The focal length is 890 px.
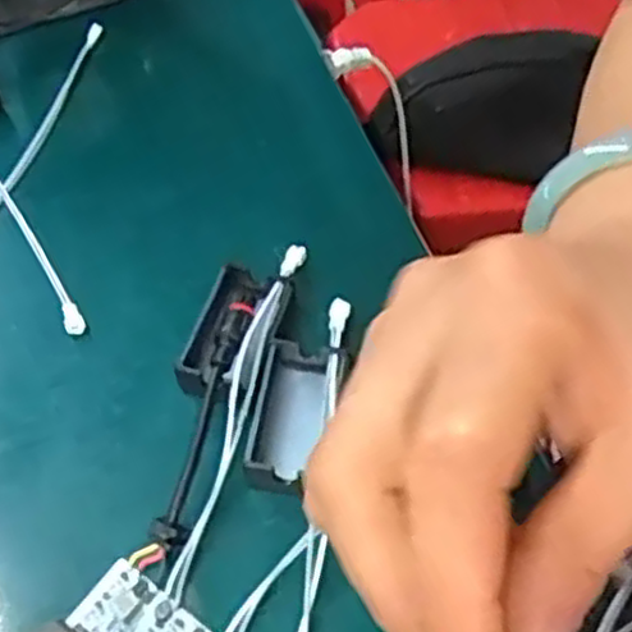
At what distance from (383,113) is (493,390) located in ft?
1.855

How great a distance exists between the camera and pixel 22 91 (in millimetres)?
472

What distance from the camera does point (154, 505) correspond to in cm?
30.6

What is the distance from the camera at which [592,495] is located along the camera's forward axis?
19.5cm

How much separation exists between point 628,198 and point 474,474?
14.6cm

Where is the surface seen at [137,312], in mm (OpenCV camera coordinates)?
(-73, -1, 356)

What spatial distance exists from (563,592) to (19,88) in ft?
1.296

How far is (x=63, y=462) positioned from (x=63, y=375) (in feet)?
0.122

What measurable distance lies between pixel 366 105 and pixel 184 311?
1.343ft

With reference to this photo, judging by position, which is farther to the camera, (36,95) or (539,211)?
(36,95)

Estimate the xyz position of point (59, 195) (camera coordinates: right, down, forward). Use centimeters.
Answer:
(-11.7, -5.5, 39.6)

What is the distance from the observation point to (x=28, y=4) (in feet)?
1.475

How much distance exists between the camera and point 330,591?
286mm

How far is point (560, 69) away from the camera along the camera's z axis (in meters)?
0.665

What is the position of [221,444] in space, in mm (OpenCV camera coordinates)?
(-33, 44, 307)

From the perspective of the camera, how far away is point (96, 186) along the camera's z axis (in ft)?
1.307

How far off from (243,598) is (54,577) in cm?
6.3

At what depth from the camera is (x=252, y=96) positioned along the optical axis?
1.411 ft

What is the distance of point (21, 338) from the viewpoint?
1.132ft
